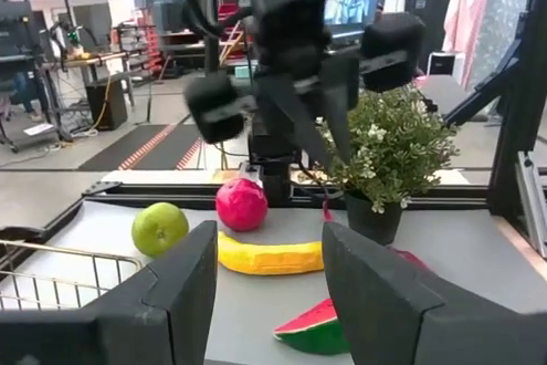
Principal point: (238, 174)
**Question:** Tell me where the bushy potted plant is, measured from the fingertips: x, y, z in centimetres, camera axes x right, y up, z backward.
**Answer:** [18.8, 4.9, -31.9]

